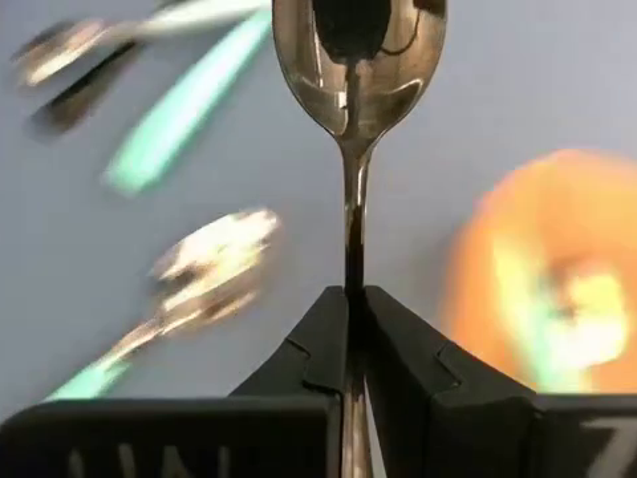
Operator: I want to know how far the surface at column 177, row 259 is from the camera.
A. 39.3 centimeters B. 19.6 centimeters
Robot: B.
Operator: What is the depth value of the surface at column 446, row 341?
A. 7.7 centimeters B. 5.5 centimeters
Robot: A.
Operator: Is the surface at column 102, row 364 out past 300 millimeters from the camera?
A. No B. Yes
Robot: A.
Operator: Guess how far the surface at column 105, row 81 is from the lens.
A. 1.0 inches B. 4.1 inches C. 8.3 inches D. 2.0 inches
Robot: C.
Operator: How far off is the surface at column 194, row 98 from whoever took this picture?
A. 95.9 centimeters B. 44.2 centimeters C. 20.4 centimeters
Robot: C.
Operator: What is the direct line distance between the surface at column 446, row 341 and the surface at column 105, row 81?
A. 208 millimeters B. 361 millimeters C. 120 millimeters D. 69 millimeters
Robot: A.
